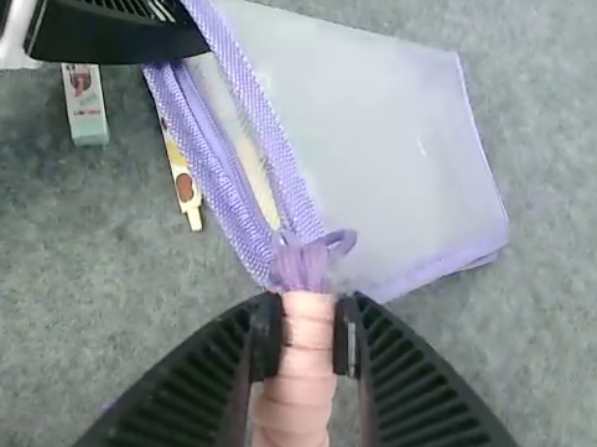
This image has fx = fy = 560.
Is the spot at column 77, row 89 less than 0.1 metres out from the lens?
No
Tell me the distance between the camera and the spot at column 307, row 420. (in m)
0.128 metres, roughly.
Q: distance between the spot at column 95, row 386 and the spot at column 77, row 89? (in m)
My estimate is 0.140 metres.
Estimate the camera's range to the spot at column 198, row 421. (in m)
Roughly 0.092 metres.
